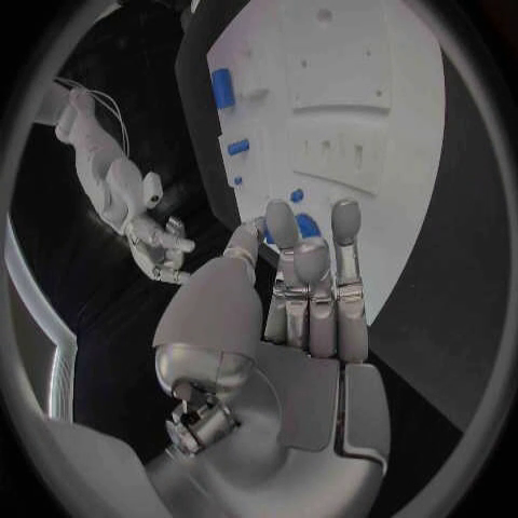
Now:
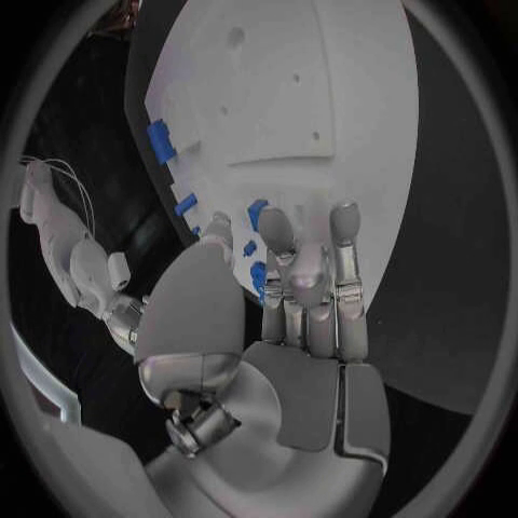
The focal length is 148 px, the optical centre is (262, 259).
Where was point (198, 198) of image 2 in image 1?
[250, 144]
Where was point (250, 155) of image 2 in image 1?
[320, 101]
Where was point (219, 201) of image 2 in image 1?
[274, 147]
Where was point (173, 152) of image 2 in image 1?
[233, 101]
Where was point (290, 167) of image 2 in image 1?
[354, 116]
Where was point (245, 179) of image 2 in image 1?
[309, 124]
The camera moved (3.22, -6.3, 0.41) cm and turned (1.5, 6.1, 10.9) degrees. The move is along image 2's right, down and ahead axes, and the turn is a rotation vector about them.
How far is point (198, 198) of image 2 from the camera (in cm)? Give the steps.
In image 1: (250, 144)
Lens distortion: too large to triangulate
Depth ~ 21.5 cm
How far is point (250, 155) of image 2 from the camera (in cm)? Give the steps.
In image 1: (320, 101)
Lens distortion: too large to triangulate
Depth ~ 11.5 cm
